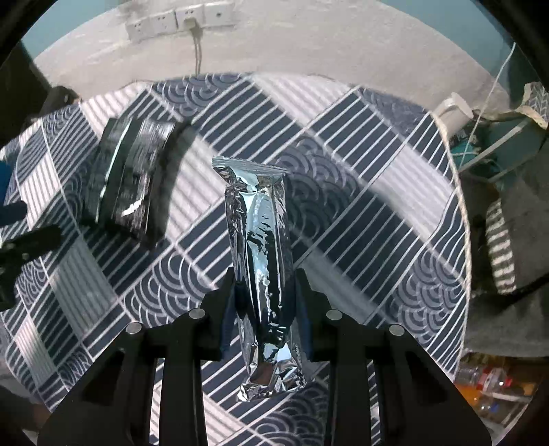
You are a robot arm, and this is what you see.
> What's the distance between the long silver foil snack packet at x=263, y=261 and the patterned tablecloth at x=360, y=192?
98 millimeters
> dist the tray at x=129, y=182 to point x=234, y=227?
85 millimeters
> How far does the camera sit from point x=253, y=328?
98 millimeters
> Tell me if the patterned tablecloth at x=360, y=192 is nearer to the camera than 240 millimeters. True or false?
True
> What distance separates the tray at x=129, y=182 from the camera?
124 millimeters
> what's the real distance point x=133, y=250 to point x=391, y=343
169 millimeters
